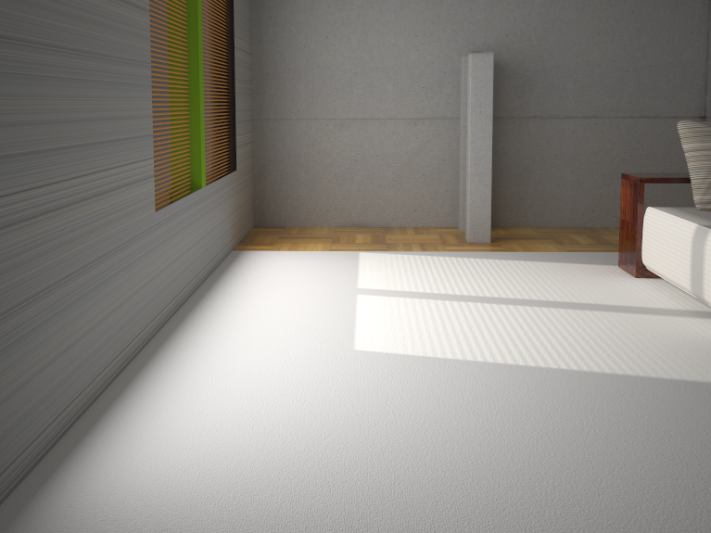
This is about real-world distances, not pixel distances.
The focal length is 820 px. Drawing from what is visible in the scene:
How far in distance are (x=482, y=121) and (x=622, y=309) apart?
2630 mm

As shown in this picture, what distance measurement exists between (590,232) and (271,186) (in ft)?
10.4

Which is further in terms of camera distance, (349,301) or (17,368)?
(349,301)

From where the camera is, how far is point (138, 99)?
402 cm

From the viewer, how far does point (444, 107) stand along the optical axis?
26.5ft

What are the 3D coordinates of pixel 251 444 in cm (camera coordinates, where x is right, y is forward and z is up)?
(-38, 308, -65)

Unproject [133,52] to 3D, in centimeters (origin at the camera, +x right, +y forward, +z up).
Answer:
(-109, 391, 105)

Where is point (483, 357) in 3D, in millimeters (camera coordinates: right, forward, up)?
(628, 4120, -442)

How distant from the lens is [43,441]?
293 centimetres

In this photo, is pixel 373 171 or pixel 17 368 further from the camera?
pixel 373 171

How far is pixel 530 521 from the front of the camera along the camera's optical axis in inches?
101

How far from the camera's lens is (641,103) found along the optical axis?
8.03m

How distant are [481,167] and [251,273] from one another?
2409 mm

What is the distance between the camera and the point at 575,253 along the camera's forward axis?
6.88 m

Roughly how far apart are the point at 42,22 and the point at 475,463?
7.12 feet

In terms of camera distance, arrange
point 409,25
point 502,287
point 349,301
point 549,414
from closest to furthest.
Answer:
point 549,414 → point 349,301 → point 502,287 → point 409,25

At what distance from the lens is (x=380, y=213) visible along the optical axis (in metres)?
8.29

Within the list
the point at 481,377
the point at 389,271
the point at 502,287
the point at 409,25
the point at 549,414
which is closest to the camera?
the point at 549,414

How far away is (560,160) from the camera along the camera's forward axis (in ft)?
26.8

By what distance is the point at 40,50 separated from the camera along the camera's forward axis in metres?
2.78

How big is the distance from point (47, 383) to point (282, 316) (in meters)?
2.03

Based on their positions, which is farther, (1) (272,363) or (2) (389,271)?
(2) (389,271)

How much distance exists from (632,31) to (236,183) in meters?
4.11
